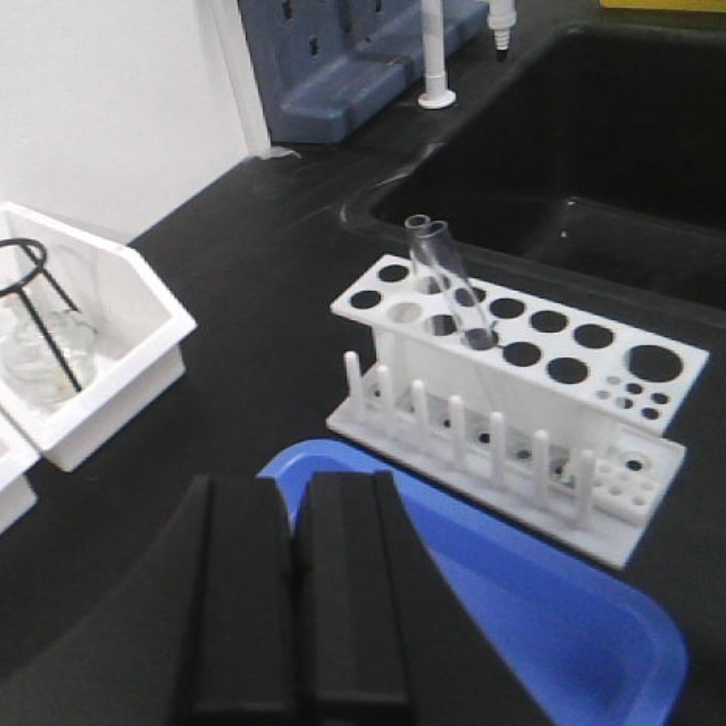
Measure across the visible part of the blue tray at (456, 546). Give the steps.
Physical size ≈ 24.9 cm
Endpoints: (322, 440), (668, 715)
Apparent size = √((668 − 322)² + (715 − 440)²) = 442 px
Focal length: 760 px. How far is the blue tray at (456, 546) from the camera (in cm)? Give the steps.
Distance from the camera = focal length × physical size ÷ apparent size = 760 × 24.9 ÷ 442 = 42.8 cm
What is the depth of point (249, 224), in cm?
82.2
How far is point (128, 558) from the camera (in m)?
0.521
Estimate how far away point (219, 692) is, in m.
0.082
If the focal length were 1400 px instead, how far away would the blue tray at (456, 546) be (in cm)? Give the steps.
Distance from the camera = focal length × physical size ÷ apparent size = 1400 × 24.9 ÷ 442 = 78.9 cm
